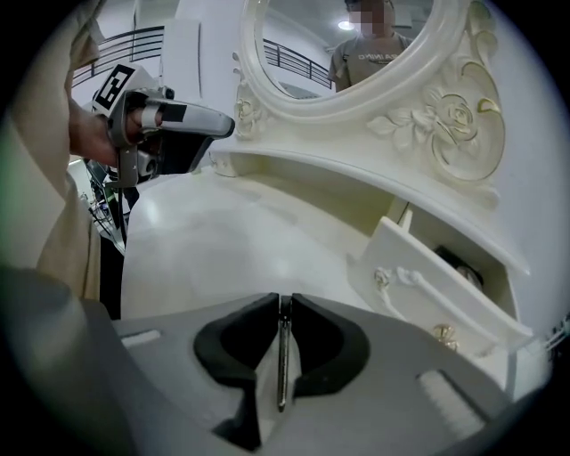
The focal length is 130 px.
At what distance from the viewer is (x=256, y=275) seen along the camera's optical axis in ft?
0.455

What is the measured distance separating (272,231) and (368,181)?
0.138 metres

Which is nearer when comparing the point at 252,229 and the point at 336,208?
the point at 252,229

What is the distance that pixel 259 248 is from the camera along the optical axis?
6.63 inches

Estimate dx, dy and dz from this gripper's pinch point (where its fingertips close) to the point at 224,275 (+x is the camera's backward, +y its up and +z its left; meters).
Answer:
(-0.031, -0.002, 0.061)

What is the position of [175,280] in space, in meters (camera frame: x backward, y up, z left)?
(-0.127, -0.063, 0.130)

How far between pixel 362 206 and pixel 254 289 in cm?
24.3

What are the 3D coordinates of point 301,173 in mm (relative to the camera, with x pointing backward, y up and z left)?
(-319, 132, -39)

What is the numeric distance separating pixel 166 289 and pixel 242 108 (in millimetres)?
506

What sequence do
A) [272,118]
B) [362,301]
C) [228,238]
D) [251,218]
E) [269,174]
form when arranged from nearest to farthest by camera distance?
[362,301], [228,238], [251,218], [272,118], [269,174]

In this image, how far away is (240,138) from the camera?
0.433 metres

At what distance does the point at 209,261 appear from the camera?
0.151m

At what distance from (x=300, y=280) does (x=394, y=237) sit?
3.76 inches

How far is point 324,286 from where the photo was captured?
12.8 cm

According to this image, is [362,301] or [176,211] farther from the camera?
[176,211]

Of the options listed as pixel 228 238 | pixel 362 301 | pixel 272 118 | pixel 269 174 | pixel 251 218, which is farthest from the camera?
pixel 269 174

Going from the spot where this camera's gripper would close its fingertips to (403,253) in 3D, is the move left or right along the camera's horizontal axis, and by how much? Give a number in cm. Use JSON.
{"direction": "right", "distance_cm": 8.6}

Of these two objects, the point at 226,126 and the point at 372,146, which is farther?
the point at 372,146

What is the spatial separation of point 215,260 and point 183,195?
276 millimetres

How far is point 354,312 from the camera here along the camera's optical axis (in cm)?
6.9

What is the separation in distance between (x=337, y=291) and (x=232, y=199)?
0.256m

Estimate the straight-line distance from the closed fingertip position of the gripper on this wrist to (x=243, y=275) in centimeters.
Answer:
5.0

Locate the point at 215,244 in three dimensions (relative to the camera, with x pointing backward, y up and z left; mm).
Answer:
(-174, -25, 97)

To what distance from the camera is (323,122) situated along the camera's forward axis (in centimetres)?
22.1

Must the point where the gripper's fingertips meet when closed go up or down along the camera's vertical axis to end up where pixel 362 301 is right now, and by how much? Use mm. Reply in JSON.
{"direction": "down", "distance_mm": 21}

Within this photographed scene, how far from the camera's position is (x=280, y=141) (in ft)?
1.072

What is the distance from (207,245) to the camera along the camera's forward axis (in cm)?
17.2
